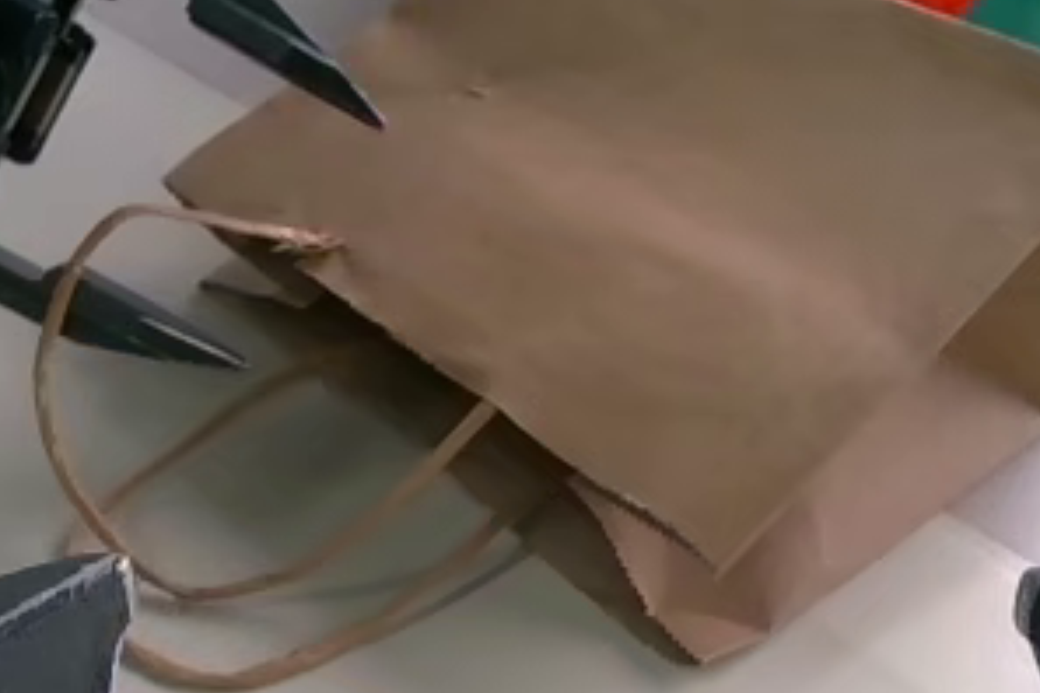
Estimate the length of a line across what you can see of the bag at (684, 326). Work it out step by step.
Physical size ≈ 24.4 cm
Edges: (197, 150), (1021, 448)
Size in pixels = √((1021 - 197)² + (448 - 150)²) = 876 px
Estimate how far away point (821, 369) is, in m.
0.311
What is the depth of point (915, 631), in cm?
32.8
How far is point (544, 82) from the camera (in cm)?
38.6
